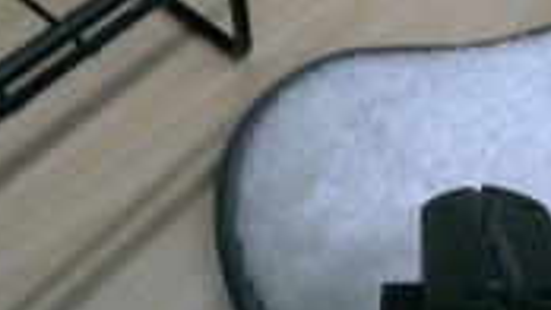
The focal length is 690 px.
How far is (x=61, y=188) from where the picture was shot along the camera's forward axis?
0.551 ft

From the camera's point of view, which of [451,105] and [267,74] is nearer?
[451,105]

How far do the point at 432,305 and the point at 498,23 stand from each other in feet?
0.432

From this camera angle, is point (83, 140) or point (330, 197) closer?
point (330, 197)

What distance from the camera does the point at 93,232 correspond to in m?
0.161

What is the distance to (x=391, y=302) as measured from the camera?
85 mm

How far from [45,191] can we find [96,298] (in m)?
0.030

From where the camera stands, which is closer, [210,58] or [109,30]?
[109,30]

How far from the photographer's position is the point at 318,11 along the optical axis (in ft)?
0.631

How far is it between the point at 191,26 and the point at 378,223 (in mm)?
82

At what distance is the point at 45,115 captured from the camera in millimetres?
179

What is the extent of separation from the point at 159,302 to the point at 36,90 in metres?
0.049

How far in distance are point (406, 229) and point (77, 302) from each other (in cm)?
7.1

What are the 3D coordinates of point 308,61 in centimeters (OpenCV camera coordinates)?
(1.0, -2.4, 18.3)

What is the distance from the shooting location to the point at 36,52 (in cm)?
12.9

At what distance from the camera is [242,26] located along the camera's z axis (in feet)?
0.560

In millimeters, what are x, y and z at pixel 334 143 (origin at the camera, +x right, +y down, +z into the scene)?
(13, -2, 153)

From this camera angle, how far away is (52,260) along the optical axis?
159mm

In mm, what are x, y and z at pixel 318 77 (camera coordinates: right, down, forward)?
(11, -18, 166)

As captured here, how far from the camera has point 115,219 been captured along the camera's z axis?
163mm
